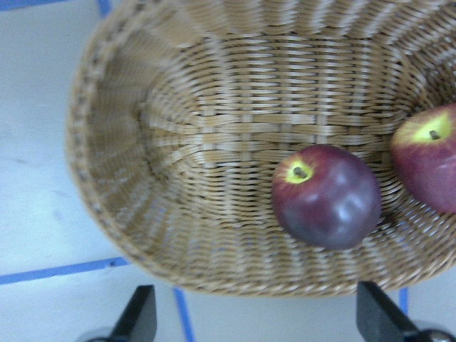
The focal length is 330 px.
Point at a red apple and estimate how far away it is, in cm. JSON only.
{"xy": [326, 196], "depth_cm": 23.9}
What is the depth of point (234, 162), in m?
0.286
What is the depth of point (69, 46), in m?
0.267
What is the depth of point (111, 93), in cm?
23.4
